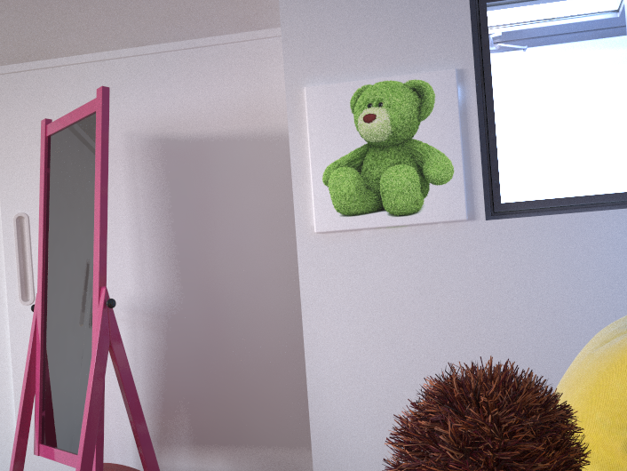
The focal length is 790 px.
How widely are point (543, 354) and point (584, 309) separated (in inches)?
6.7

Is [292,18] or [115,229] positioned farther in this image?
[115,229]

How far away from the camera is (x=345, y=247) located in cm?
238

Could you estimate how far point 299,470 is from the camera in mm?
2731

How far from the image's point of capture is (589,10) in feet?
7.77

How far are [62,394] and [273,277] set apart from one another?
2.68 feet

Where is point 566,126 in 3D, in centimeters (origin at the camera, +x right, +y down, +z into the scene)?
(74, -32, 236)

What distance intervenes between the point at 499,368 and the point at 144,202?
7.75 ft

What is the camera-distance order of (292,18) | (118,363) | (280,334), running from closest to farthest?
1. (118,363)
2. (292,18)
3. (280,334)

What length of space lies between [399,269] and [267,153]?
0.73m

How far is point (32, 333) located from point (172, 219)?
0.63 m

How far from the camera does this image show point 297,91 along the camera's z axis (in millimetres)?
2423

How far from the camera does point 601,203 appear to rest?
233 cm

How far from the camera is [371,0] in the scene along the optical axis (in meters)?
2.40

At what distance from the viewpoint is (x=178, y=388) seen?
2.81 metres

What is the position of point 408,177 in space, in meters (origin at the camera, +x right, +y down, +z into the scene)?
(0.28, -0.17, 2.34)

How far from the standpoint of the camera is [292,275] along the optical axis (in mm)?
2768

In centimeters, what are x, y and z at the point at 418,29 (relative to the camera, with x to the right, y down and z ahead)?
(31, -60, 238)

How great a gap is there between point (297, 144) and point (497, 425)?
1858 mm

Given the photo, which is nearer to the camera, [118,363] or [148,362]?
[118,363]

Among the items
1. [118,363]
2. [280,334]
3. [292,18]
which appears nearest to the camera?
[118,363]

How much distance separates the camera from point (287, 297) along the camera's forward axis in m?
2.77

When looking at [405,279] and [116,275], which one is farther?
[116,275]
